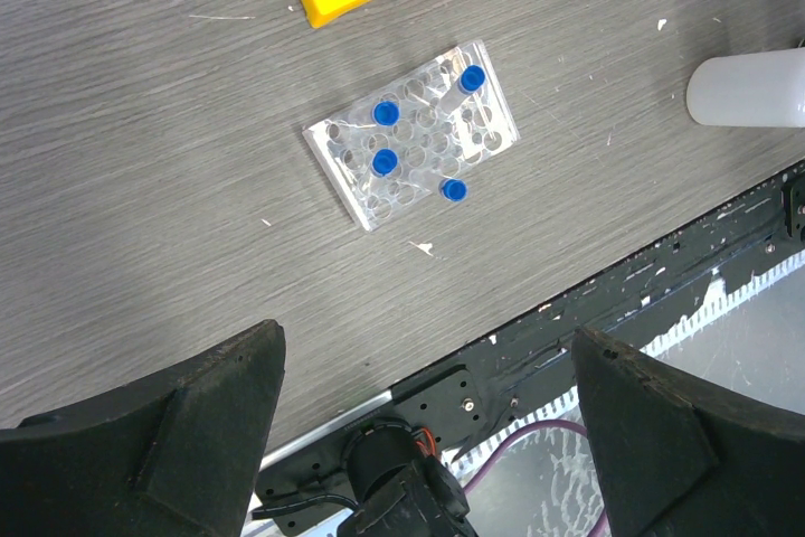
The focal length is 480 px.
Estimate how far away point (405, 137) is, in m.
0.342
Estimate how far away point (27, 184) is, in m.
0.278
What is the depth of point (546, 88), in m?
0.387
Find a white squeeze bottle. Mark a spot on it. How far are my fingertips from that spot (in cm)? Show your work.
Where the fingertips would meet: pixel (426, 329), depth ~ 14.9 cm
White squeeze bottle: pixel (782, 88), depth ~ 36.4 cm
Ahead = object depth - fingertip depth = 36.4 - 14.9 = 21.5 cm
Right of the fingertips ~ 26.7 cm
Down from the fingertips ~ -15.7 cm
Total distance = sqrt(ahead**2 + right**2 + down**2) = sqrt(21.5**2 + 26.7**2 + (-15.7)**2) = 37.7 cm
